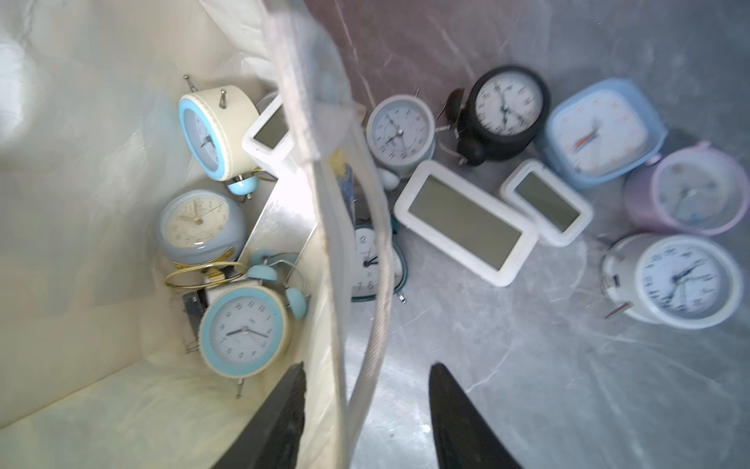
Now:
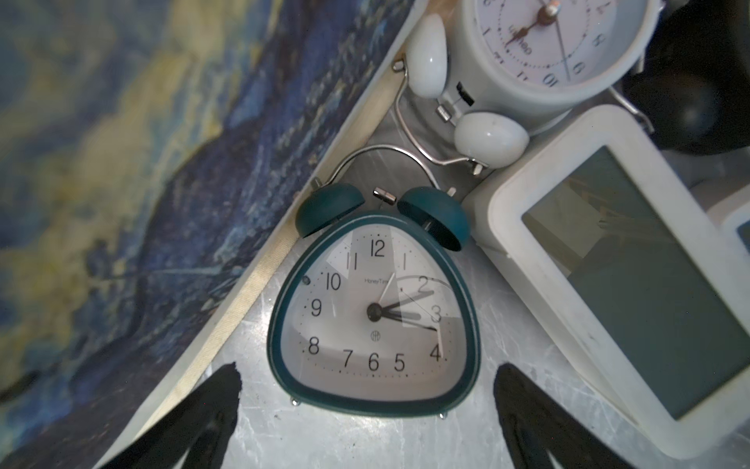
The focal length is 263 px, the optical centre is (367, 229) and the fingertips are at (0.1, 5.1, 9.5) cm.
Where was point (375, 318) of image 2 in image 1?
[367, 266]
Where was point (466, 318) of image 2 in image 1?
[397, 255]
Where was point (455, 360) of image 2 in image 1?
[398, 271]
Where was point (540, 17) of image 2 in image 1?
[397, 133]
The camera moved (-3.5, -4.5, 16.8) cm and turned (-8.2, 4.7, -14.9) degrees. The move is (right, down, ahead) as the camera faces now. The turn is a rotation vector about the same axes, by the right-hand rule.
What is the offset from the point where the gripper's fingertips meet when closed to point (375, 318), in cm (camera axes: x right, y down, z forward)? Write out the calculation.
Same point in image 1: (367, 266)
Lens distortion: small
Corrected for the turn = (367, 266) rotated by (8.2, -4.7, 14.9) degrees = (341, 225)
Disparity in y = 225 - 318 = -93 px
Pixels from centre = 225 - 229 = -4 px
Depth = (focal length * move down - pixels from centre * move ahead) / disparity = (263 * (-4.5) - (-4) * 16.8) / (-93) = (-1183.5 - (-67.2)) / (-93) = -1116.3 / (-93) = 12.0 cm
Right of the camera ≈ 0.4 cm
Down from the camera ≈ 3.8 cm
Offset = (right, down, depth) - fingertips = (0.4, 3.8, 12.0) - (0.1, 5.1, 9.5) = (0.3, -1.3, 2.5) cm
Would the fingertips close on that exact spot? no
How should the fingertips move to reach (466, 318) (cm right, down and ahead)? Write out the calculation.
Same point in image 1: (397, 255)
Lens distortion: small
Corrected for the turn = (397, 255) rotated by (8.2, -4.7, 14.9) degrees = (373, 222)
Disparity in y = 222 - 318 = -96 px
Pixels from centre = 222 - 229 = -7 px
Depth = (focal length * move down - pixels from centre * move ahead) / disparity = (263 * (-4.5) - (-7) * 16.8) / (-96) = (-1183.5 - (-117.6)) / (-96) = -1065.9 / (-96) = 11.1 cm
Right of the camera ≈ 4.1 cm
Down from the camera ≈ 3.5 cm
Offset = (right, down, depth) - fingertips = (4.1, 3.5, 11.1) - (0.1, 5.1, 9.5) = (4.0, -1.6, 1.6) cm
Would the fingertips close on that exact spot? no
